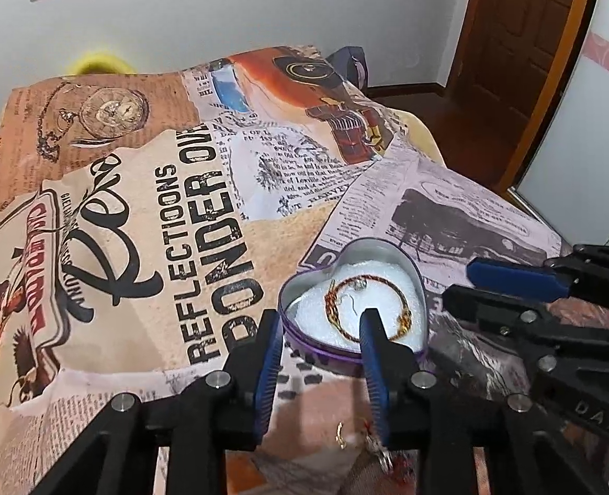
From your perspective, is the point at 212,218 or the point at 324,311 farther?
the point at 212,218

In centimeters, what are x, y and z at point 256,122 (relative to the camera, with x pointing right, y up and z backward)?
(-8.5, 21.3, -51.9)

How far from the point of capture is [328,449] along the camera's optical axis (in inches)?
6.54

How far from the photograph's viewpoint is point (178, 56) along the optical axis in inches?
43.41

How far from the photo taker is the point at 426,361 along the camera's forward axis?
0.199 metres

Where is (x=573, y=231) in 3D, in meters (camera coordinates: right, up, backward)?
(1.019, 0.055, -0.910)

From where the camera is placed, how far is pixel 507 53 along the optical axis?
1.337 metres

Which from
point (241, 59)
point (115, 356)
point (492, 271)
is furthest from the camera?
point (241, 59)

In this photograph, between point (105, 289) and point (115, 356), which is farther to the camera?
point (105, 289)

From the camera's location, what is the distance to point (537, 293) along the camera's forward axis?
0.430 ft

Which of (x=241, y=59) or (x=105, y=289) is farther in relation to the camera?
(x=241, y=59)

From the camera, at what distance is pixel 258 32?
1.190 metres

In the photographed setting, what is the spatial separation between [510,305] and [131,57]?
4.675 ft

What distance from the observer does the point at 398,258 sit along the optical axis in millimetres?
228

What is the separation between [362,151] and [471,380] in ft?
1.041

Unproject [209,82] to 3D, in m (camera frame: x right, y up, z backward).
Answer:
(-0.215, 0.362, -0.624)

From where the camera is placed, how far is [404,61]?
5.539ft

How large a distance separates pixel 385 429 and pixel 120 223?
0.289 m

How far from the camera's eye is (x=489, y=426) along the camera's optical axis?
6.2 cm

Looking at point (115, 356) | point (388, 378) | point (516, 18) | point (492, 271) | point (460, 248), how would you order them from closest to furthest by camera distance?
point (388, 378) → point (492, 271) → point (115, 356) → point (460, 248) → point (516, 18)

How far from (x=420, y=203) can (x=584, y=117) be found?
3.330ft

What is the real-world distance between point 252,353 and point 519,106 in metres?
2.020

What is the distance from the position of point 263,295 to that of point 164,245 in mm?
102
